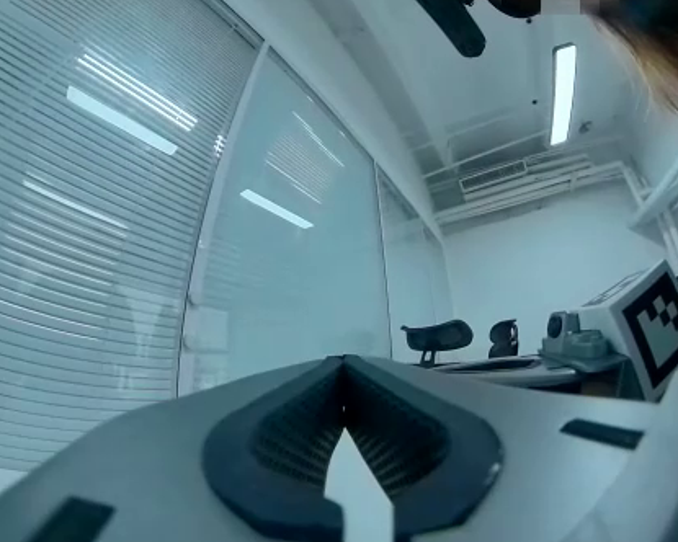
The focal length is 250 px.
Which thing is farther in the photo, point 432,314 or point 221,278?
point 432,314

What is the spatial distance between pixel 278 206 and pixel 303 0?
1.875 metres

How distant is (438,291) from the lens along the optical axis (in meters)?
2.640

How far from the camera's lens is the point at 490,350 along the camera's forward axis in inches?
60.74

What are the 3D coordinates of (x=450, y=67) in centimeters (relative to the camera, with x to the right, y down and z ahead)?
(108.5, -189.1, 172.8)

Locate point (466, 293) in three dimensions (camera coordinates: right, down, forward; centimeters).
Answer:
(175.4, 34.4, 322.7)

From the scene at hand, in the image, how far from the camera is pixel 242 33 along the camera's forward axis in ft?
2.438

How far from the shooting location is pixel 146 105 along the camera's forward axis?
0.439 metres

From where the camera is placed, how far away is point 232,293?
0.613 m

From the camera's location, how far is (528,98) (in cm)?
193.0

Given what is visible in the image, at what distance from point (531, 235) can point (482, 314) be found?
129.3 cm

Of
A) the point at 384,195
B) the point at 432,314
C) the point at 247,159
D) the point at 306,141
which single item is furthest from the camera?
the point at 432,314

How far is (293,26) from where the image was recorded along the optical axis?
1.032 meters

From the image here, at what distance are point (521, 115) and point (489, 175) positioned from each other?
90.2 cm

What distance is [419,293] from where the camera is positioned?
198.0 centimetres

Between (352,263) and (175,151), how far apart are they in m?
0.858

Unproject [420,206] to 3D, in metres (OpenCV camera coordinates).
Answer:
(0.952, -0.729, 2.694)

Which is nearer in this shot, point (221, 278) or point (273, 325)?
point (221, 278)

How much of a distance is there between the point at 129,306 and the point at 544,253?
3975mm

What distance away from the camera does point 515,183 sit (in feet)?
8.728

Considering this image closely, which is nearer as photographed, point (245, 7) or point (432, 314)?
point (245, 7)

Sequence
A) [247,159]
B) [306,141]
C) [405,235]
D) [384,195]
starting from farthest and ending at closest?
[405,235], [384,195], [306,141], [247,159]

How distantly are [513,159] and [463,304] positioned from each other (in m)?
2.201
